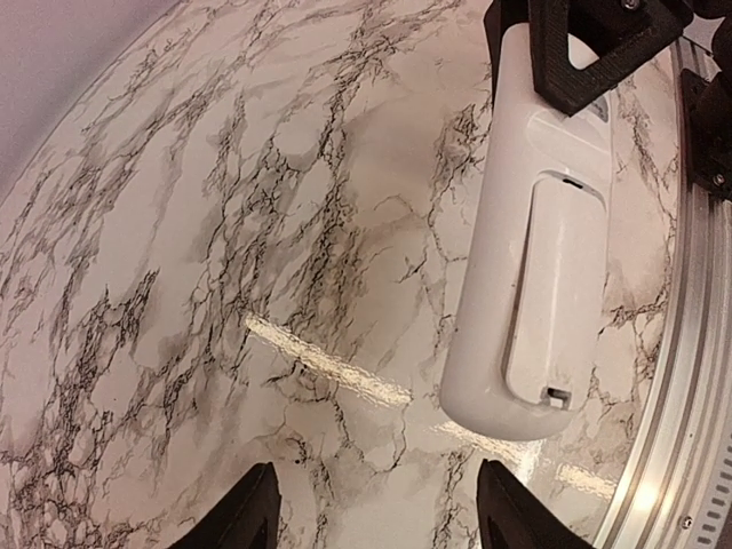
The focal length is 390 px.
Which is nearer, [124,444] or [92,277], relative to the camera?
[124,444]

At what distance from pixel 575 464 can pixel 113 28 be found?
746 millimetres

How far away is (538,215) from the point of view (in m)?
0.094

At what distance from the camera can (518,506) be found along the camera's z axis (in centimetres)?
6.7

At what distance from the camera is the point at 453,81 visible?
1.080 ft

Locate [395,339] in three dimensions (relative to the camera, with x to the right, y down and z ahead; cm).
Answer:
(1.5, 3.7, 25.2)

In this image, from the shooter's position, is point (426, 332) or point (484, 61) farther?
point (484, 61)

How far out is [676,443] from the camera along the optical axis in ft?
0.680

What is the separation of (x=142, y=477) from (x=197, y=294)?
0.148 metres

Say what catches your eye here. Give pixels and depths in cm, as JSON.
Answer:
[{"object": "cover latch", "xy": [557, 396], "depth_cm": 8.8}, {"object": "remote control", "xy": [538, 252], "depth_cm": 9.3}]

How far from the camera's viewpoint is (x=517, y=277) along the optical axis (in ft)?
0.307

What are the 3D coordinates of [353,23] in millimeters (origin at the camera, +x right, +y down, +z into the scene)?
(-22, -295, 373)

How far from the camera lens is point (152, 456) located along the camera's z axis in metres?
0.232

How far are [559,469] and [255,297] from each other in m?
0.241

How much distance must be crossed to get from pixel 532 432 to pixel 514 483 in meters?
0.019

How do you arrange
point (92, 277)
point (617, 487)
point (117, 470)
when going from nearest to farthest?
point (617, 487)
point (117, 470)
point (92, 277)

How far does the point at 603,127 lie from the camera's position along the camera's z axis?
103 millimetres

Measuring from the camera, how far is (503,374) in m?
0.089
